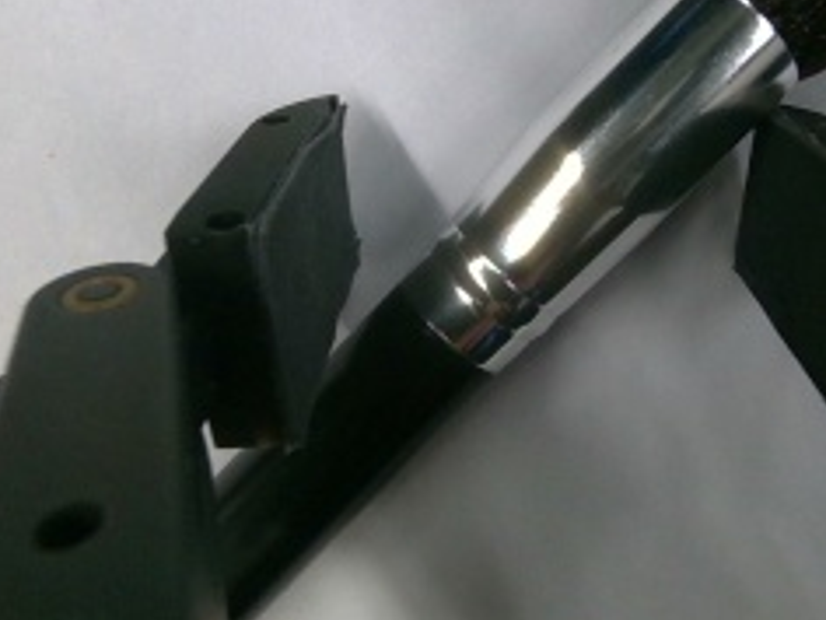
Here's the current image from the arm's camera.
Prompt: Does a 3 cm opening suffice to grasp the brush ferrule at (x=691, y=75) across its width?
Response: Yes

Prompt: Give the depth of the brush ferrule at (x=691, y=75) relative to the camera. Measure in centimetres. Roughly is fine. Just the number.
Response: 9

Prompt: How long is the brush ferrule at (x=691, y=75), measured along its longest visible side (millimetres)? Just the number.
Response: 52

